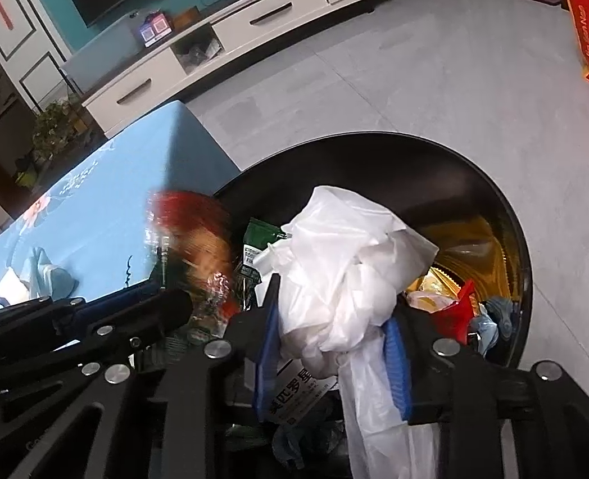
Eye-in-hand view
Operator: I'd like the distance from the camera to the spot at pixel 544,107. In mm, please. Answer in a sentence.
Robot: Its depth is about 681mm.
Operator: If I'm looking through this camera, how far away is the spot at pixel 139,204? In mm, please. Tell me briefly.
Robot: Somewhere near 315mm.
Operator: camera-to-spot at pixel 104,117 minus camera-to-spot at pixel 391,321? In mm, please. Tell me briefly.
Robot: 1550mm farther.
